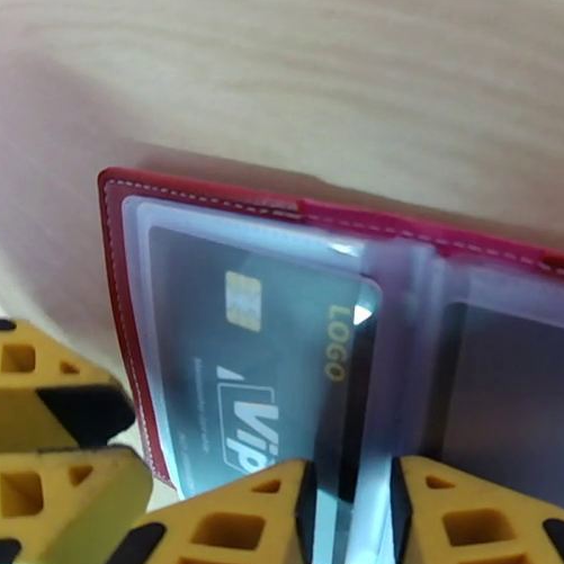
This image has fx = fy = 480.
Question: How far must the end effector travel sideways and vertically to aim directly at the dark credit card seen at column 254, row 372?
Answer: Left 2.3 cm and up 1.4 cm.

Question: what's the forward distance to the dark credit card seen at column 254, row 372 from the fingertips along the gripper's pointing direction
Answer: Roughly 1.8 cm.

